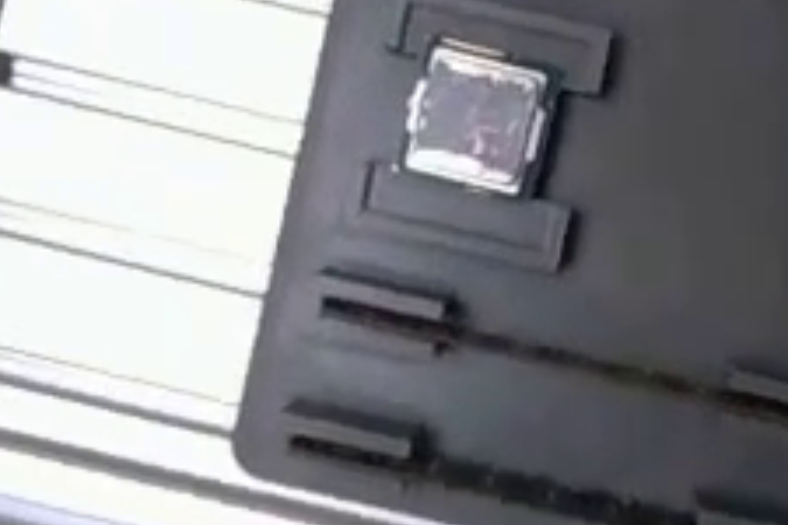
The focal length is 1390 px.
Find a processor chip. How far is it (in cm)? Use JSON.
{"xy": [481, 103], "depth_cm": 35.7}
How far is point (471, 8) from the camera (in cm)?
35.8
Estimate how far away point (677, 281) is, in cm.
36.9
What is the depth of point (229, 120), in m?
0.376
